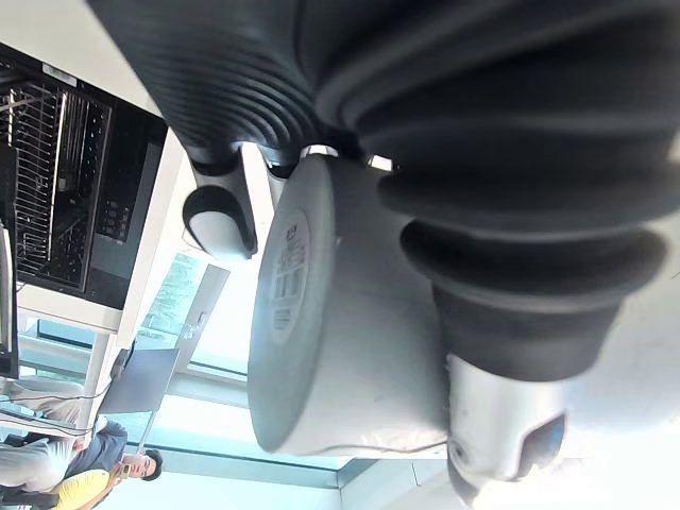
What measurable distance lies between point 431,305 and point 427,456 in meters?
0.042

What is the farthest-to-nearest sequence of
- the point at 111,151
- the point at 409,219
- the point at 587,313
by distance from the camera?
the point at 111,151, the point at 409,219, the point at 587,313

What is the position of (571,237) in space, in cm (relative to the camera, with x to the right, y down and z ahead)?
(3.6, -0.5, 5.3)

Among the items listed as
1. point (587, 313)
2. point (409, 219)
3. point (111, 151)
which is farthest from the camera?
point (111, 151)

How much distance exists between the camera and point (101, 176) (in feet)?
2.336

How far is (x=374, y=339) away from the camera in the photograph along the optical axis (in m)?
0.077

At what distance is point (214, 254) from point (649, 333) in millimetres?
146

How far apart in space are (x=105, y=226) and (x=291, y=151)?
89.5cm

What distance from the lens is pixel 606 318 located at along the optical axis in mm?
62

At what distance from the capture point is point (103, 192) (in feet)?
2.410

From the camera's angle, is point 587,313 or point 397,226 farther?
point 397,226

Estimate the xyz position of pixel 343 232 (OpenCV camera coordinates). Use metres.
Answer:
(-0.001, -0.008, 0.079)

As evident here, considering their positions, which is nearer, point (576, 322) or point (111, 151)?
point (576, 322)

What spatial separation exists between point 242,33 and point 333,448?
0.302 feet

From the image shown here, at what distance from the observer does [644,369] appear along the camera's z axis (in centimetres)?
9.4

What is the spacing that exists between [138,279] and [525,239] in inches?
39.28

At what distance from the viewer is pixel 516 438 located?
2.84 inches

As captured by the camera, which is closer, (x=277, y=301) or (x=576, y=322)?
(x=576, y=322)

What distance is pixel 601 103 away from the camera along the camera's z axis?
44mm

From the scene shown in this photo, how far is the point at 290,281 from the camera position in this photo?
0.306ft

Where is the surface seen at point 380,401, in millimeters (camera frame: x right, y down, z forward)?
(8, 33, 77)

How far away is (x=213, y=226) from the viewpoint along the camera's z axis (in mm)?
117

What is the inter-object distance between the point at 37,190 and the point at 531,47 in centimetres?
101.3
